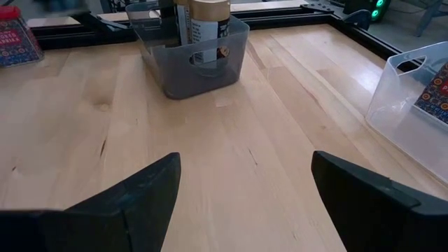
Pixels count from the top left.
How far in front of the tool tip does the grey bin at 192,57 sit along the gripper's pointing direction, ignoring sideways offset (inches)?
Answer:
About 8.4 in.
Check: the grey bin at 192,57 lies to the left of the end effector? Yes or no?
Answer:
Yes.
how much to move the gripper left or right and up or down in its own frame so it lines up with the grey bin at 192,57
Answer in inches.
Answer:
Left: 2.1 in, up: 1.4 in.
